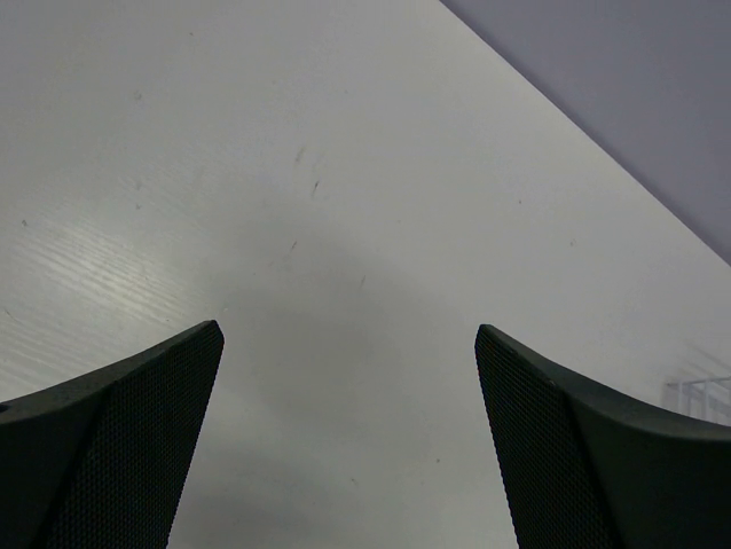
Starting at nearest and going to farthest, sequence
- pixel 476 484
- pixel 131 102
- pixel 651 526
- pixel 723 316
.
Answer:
pixel 651 526 → pixel 131 102 → pixel 476 484 → pixel 723 316

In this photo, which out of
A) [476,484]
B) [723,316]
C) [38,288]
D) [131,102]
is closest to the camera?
[38,288]

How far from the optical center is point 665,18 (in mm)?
402

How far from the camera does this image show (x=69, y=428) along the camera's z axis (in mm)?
73

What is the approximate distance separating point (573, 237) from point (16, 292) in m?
0.492

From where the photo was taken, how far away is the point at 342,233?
365mm

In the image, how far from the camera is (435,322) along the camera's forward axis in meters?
0.391

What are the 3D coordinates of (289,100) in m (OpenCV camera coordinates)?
(-0.062, -0.142, 0.366)

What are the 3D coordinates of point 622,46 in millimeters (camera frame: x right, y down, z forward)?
(251, -223, 436)

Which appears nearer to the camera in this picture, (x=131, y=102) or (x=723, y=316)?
(x=131, y=102)

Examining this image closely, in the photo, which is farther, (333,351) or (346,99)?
(346,99)

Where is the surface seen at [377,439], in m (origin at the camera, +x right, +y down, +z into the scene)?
(0.009, 0.129, 0.349)

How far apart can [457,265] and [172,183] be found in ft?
0.812

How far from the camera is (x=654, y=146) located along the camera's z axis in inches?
20.48

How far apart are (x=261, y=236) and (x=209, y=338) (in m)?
0.203

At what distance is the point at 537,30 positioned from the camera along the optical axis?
45.5cm

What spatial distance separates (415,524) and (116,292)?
0.281m

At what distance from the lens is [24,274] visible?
267mm

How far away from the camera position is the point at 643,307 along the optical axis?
0.522 meters

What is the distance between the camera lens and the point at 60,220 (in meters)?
0.280

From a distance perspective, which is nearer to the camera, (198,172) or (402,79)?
(198,172)

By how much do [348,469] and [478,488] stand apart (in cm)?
12.4

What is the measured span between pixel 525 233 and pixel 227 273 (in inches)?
11.74
